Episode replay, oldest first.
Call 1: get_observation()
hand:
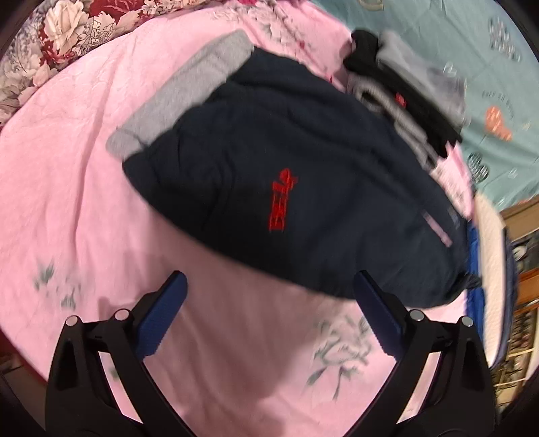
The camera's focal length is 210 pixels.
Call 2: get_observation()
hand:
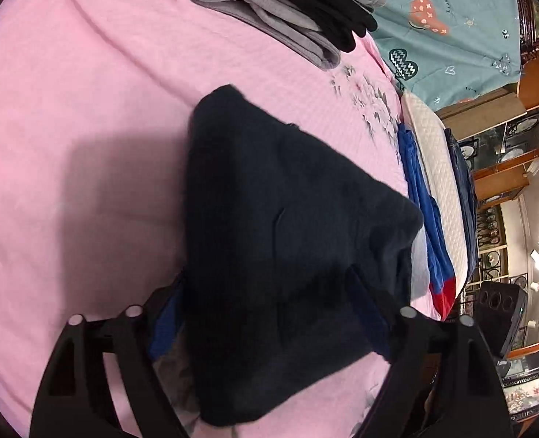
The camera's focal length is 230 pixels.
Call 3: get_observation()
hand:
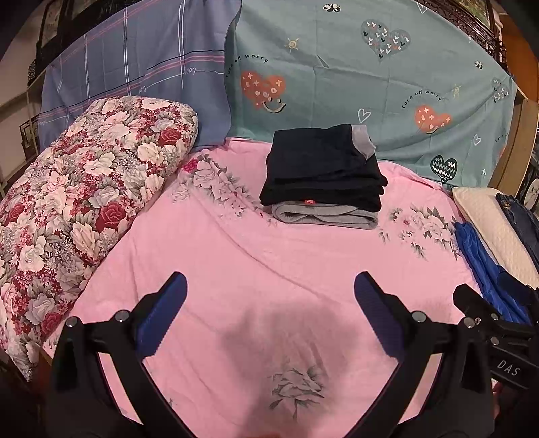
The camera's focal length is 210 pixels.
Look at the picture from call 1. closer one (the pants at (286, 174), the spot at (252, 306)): the spot at (252, 306)
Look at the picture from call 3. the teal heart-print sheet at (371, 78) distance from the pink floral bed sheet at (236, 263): 64 cm
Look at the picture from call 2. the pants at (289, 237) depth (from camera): 11 cm
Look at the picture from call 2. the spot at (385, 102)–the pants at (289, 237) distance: 54 cm
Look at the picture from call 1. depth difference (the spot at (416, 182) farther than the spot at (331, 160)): 6 cm
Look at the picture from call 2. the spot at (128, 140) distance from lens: 11 cm
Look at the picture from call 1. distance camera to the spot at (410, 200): 24 cm
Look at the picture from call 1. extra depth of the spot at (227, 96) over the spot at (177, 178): 3 cm
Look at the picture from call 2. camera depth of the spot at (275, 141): 12 cm
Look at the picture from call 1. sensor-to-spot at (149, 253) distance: 11 cm
